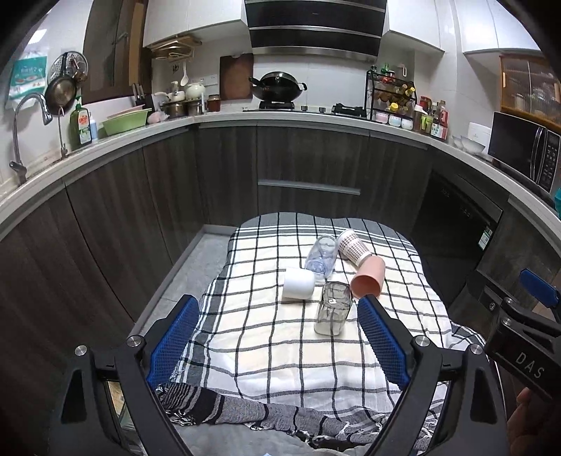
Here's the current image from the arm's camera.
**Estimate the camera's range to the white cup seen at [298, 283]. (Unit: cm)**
42.9 centimetres.

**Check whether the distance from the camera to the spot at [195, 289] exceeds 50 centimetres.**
Yes.

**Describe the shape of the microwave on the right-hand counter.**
rectangular box

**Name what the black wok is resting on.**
the stove on the counter

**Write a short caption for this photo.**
Robot grippers facing cups in a kitchen

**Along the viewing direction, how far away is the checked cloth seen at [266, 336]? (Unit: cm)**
38.2 centimetres.

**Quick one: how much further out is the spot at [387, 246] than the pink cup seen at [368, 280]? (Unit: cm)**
17.6 centimetres.

